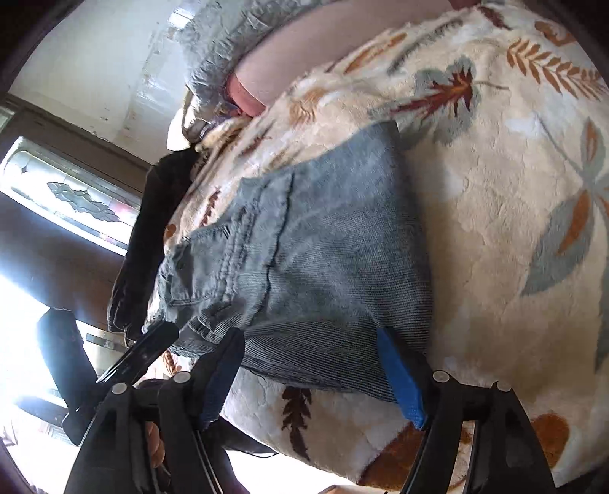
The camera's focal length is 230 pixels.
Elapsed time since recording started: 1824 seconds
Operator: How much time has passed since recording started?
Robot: 1824 seconds
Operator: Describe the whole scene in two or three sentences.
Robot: A folded piece of grey-blue denim clothing lies on a bed covered with a cream blanket printed with leaves in brown, rust and grey. Black gripper fingers reach in from the bottom of the view, and there are pillows or cushions at the far end of the bed. Bright light comes in on the left side.
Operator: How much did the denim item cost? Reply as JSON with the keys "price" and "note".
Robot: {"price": null, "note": "The photo doesn't show what it cost, so I can't tell."}
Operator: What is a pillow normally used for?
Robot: Resting the head on.
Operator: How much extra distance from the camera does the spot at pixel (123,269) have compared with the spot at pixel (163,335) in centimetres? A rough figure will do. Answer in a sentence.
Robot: From the viewpoint, the spot at pixel (123,269) is farther than the spot at pixel (163,335) by approximately 39 cm.
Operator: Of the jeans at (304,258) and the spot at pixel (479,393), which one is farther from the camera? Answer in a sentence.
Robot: As for the spot at pixel (479,393) and the jeans at (304,258), the farther away is the jeans at (304,258).
